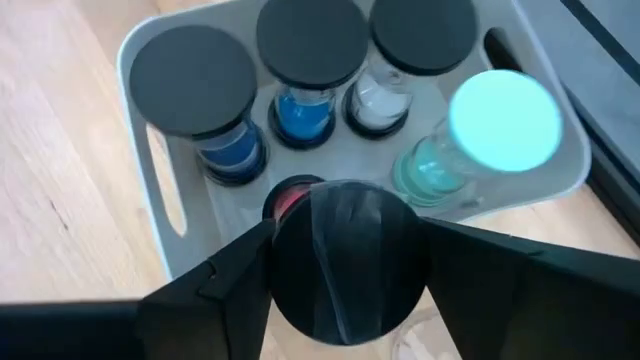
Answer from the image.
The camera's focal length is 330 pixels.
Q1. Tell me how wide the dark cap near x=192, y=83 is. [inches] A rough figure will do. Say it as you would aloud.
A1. Two inches.

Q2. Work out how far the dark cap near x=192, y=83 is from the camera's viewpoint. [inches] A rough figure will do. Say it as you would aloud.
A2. Five inches.

